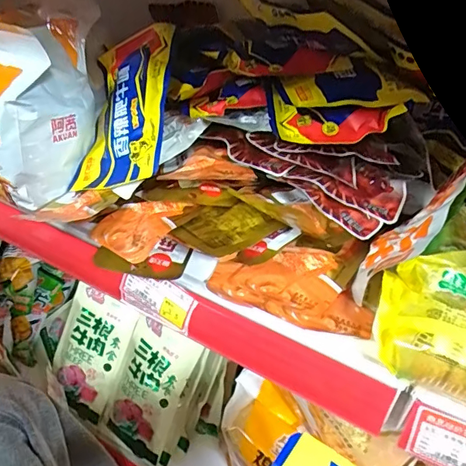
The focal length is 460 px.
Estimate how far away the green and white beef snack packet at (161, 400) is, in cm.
63.6
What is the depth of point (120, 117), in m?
0.443
